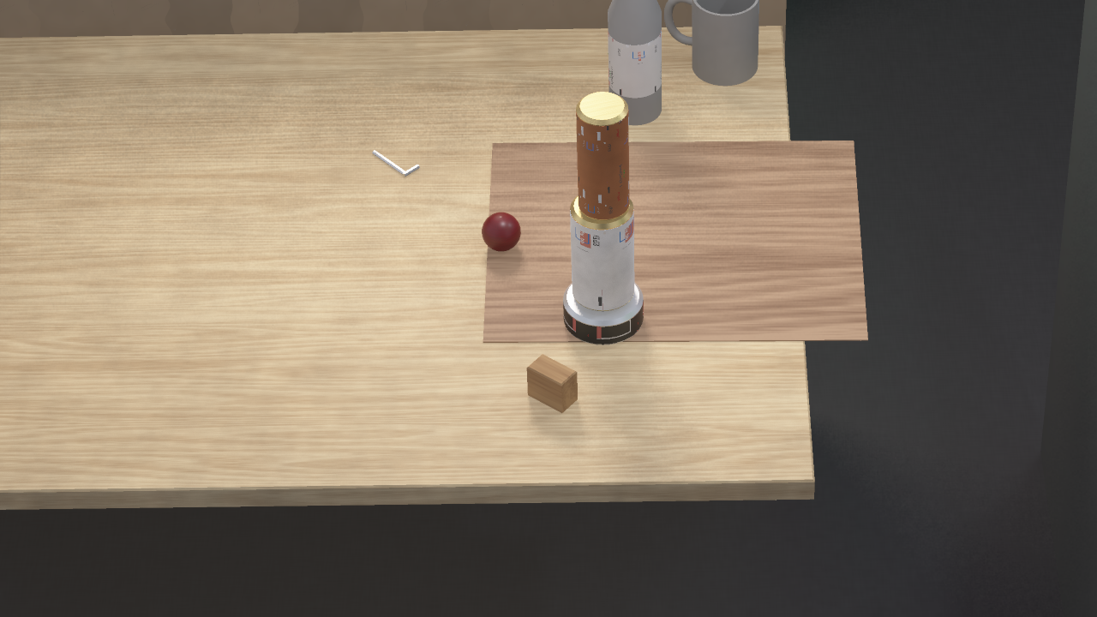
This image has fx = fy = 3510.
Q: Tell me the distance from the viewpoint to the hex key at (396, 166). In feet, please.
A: 13
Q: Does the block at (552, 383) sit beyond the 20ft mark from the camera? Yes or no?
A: no
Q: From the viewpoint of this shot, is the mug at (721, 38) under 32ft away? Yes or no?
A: yes
